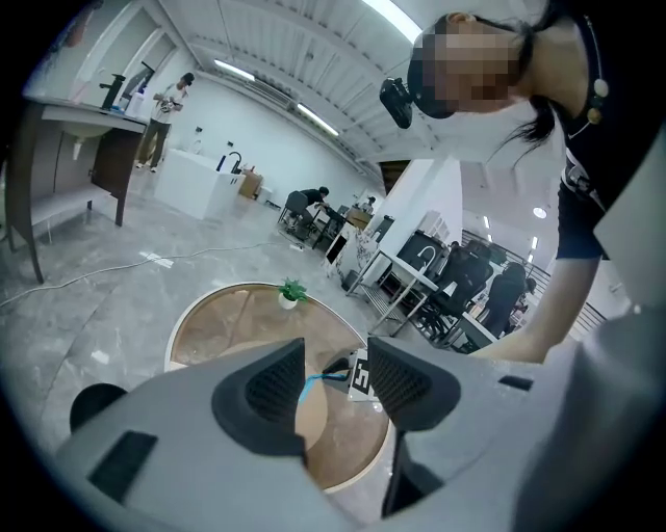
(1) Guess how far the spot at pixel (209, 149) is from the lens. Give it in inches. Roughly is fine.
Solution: approx. 112 inches
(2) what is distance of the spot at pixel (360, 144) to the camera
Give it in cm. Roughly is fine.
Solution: approx. 337 centimetres
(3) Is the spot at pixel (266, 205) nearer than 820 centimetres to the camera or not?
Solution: yes
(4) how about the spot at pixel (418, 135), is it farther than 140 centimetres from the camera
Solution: yes
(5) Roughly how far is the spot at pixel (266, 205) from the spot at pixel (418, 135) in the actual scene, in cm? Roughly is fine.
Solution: approx. 379 centimetres
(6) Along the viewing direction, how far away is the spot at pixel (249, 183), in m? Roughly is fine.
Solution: approx. 3.29 metres
